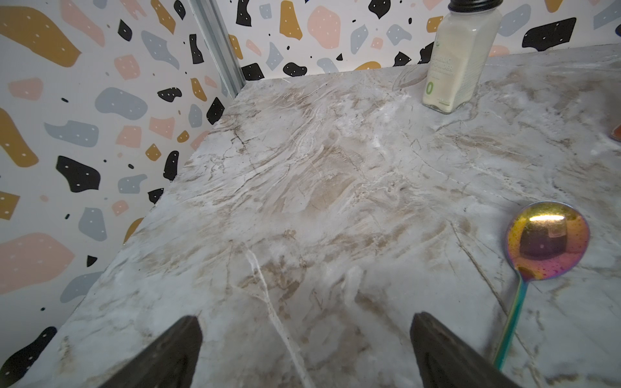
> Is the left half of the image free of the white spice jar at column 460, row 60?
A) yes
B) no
A
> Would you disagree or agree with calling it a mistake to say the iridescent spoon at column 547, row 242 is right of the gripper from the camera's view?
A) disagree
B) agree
A
